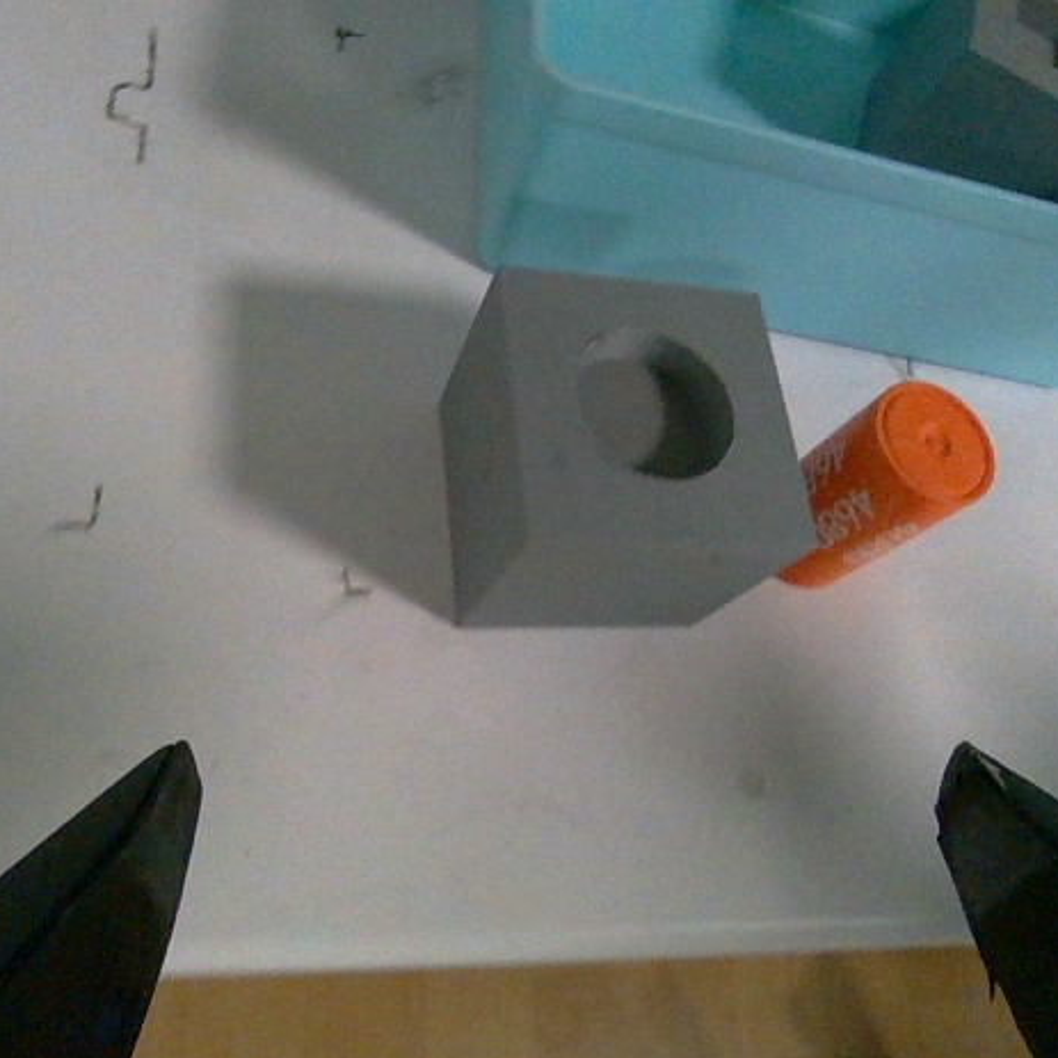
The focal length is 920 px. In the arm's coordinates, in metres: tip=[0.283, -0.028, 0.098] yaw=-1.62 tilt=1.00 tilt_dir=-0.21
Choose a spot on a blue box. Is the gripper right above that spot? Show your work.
Blue box: pixel (668, 138)
Spot straight below the gripper: (319, 906)
Offset right in the picture: about 0.078 m
Offset up in the picture: about 0.226 m
Picture right, in the arm's axes = (cos(yaw), sin(yaw)) = (cos(-1.62), sin(-1.62)) = (-0.049, -0.999)
Picture up, in the arm's axes = (-sin(yaw), cos(yaw)) = (0.999, -0.049)
Move = offset right * picture right + offset up * picture up = 0.078 * (-0.049, -0.999) + 0.226 * (0.999, -0.049) = (0.222, -0.089) m
New position = tip + move = (0.283, -0.028) + (0.222, -0.089) = (0.505, -0.117) m
Length of the move = sqrt(0.222^2 + (-0.089)^2) = 0.239 m
Lined up (within 0.02 m)? 0.239 >= 0.02, so no
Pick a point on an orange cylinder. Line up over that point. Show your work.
Orange cylinder: pixel (912, 458)
Spot straight below the gripper: (319, 906)
Offset right in the picture: about 0.164 m
Offset up in the picture: about 0.133 m
Picture right, in the arm's axes = (cos(yaw), sin(yaw)) = (cos(-1.62), sin(-1.62)) = (-0.049, -0.999)
Picture up, in the arm's axes = (-sin(yaw), cos(yaw)) = (0.999, -0.049)
Move = offset right * picture right + offset up * picture up = 0.164 * (-0.049, -0.999) + 0.133 * (0.999, -0.049) = (0.125, -0.170) m
New position = tip + move = (0.283, -0.028) + (0.125, -0.170) = (0.408, -0.198) m
Length of the move = sqrt(0.125^2 + (-0.170)^2) = 0.211 m
Already lined up (within 0.02 m)? 0.211 >= 0.02, so no
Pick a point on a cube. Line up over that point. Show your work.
Cube: pixel (622, 478)
Spot straight below the gripper: (319, 906)
Offset right in the picture: about 0.064 m
Offset up in the picture: about 0.108 m
Picture right, in the arm's axes = (cos(yaw), sin(yaw)) = (cos(-1.62), sin(-1.62)) = (-0.049, -0.999)
Picture up, in the arm's axes = (-sin(yaw), cos(yaw)) = (0.999, -0.049)
Move = offset right * picture right + offset up * picture up = 0.064 * (-0.049, -0.999) + 0.108 * (0.999, -0.049) = (0.105, -0.069) m
New position = tip + move = (0.283, -0.028) + (0.105, -0.069) = (0.388, -0.097) m
Length of the move = sqrt(0.105^2 + (-0.069)^2) = 0.126 m
Already lined up (within 0.02 m)? 0.126 >= 0.02, so no
